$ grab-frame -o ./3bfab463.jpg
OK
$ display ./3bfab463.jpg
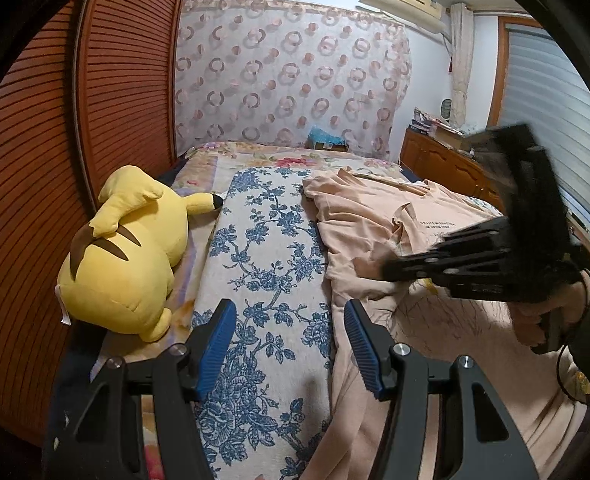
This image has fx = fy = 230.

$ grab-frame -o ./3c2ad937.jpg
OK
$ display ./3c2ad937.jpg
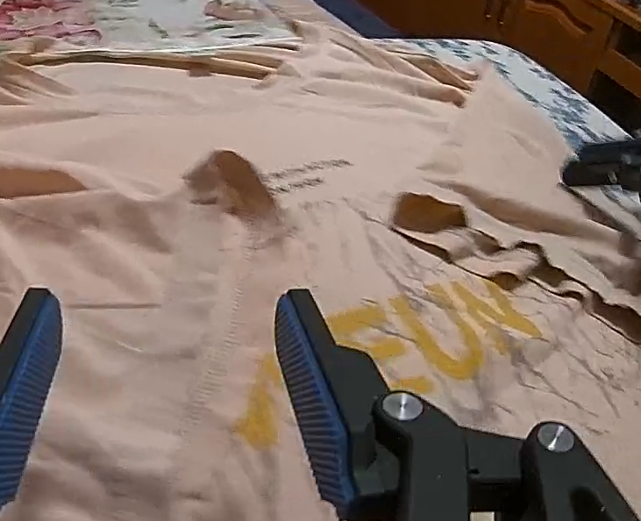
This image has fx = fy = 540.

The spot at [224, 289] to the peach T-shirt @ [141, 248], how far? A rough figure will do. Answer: 4 centimeters
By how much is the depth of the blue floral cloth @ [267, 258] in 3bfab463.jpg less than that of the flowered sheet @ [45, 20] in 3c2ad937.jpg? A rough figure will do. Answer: 72 centimeters
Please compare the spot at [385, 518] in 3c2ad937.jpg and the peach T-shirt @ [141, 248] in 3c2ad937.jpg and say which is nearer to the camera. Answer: The spot at [385, 518] in 3c2ad937.jpg
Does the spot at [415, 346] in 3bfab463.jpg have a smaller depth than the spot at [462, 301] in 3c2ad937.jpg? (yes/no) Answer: Yes
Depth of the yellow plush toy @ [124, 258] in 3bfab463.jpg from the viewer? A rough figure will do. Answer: 31 centimeters
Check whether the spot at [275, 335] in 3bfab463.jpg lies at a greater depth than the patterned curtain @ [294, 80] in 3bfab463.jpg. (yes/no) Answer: No
